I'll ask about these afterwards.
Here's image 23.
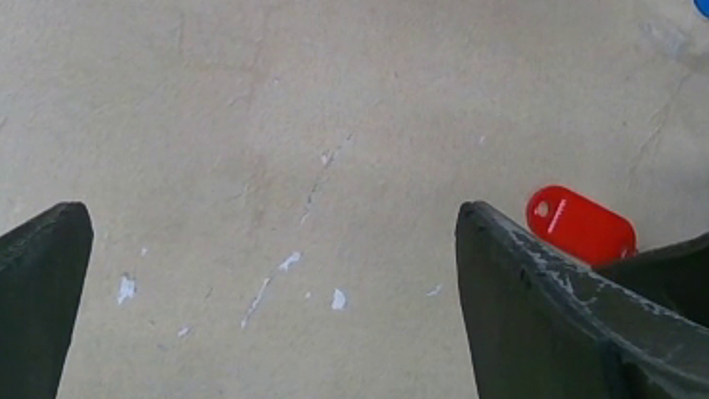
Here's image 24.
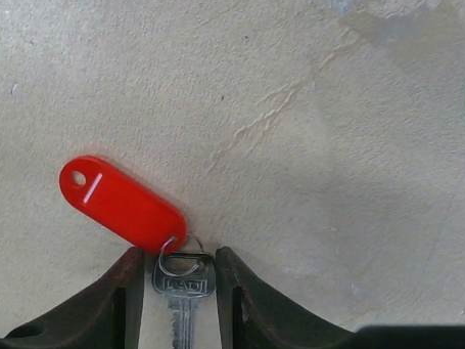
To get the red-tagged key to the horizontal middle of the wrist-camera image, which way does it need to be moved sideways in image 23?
left
